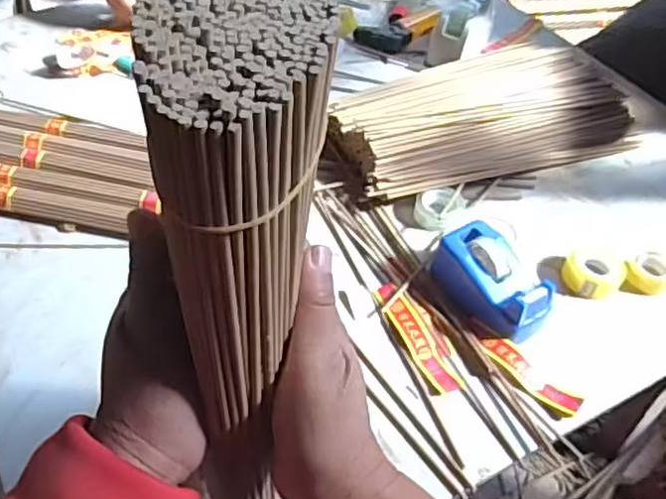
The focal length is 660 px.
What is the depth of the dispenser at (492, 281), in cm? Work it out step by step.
Endpoints: (442, 237), (538, 330)
Real size ≈ 11.3 cm
Apparent size = √((538 − 442)² + (330 − 237)²) = 134 px
Depth = focal length × real size / apparent size = 660 × 11.3 / 134 = 55.7 cm
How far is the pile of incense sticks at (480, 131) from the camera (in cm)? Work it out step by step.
Endpoints: (327, 151), (624, 91)
Real size ≈ 33.4 cm
Apparent size = √((624 − 327)² + (151 − 91)²) = 303 px
Depth = focal length × real size / apparent size = 660 × 33.4 / 303 = 72.8 cm
